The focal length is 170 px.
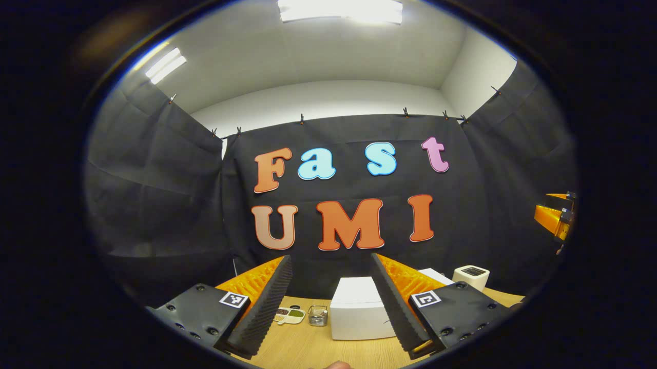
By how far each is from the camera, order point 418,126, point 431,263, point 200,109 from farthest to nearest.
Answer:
point 200,109 > point 418,126 > point 431,263

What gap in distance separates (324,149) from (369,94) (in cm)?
144.8

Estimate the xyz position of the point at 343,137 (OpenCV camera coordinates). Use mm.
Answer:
(103, -366, 1021)

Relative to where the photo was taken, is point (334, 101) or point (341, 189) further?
point (334, 101)

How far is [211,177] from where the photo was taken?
920 millimetres

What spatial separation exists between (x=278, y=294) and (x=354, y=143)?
1003 millimetres

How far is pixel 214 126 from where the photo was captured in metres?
1.833

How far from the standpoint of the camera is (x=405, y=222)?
787 mm

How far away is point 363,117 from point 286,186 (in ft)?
2.521

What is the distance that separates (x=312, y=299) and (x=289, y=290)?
16.0 cm

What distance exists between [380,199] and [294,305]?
85.3 cm

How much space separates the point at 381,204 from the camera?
2.757 ft

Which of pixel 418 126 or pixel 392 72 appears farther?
pixel 392 72

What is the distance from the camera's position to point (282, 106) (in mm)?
1821

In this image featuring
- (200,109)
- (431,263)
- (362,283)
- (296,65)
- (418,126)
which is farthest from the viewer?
(200,109)

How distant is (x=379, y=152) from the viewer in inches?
36.90

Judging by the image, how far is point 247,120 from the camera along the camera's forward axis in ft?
5.928

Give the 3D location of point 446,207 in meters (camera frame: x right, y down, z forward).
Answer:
(0.683, 0.132, 0.758)

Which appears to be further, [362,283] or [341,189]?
[341,189]

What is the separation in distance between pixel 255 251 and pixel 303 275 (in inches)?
13.57

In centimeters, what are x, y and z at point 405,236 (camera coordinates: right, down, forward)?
(41.0, 29.5, 76.7)

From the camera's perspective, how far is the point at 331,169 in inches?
37.25

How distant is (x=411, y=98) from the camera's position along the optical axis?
66.12 inches
